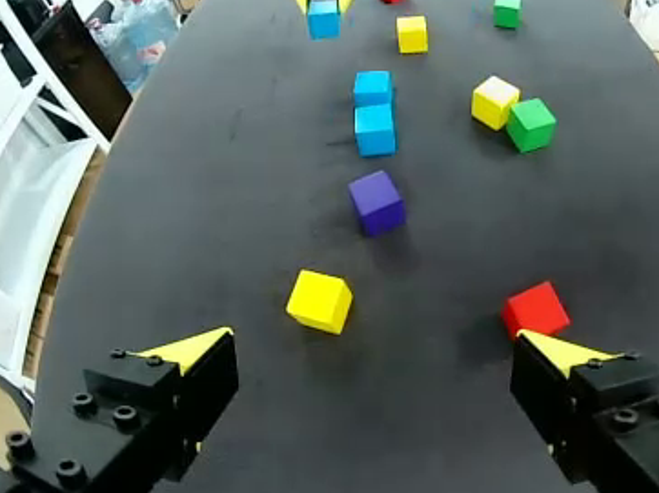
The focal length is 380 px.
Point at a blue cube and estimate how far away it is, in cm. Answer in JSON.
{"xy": [374, 119], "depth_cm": 30.9}
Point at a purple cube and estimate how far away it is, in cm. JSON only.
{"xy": [377, 201], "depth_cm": 26.5}
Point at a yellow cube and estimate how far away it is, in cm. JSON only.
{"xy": [321, 297], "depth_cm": 23.1}
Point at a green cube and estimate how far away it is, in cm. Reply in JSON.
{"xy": [530, 124], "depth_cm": 28.5}
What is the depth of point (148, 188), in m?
0.34
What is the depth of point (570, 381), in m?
0.07
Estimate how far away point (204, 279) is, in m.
0.28
